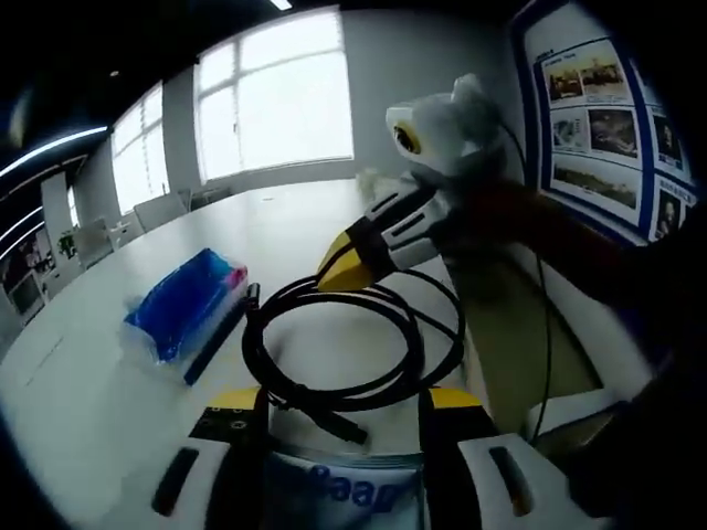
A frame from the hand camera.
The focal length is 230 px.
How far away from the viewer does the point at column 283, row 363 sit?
Depth: 16.0 cm.
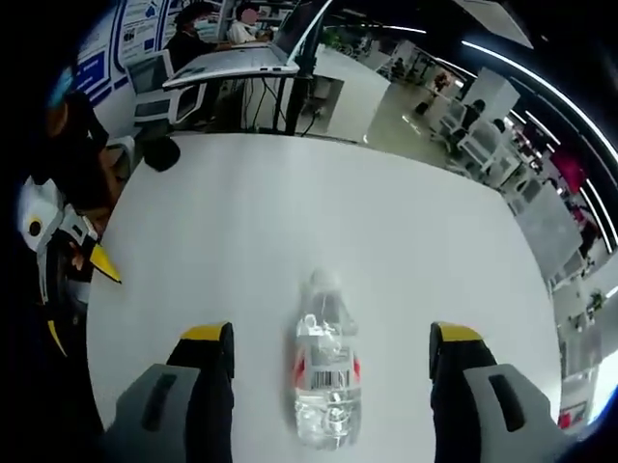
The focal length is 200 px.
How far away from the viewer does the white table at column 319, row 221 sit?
Depth: 28.6 cm.
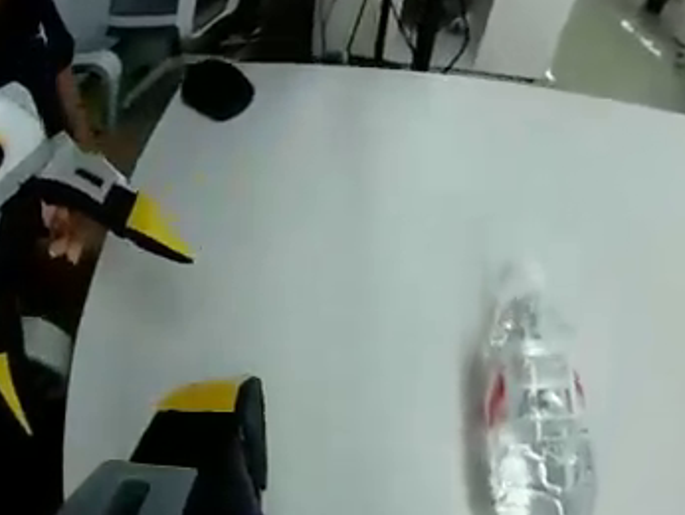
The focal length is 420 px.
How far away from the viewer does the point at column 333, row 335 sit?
Depth: 28.5 cm.
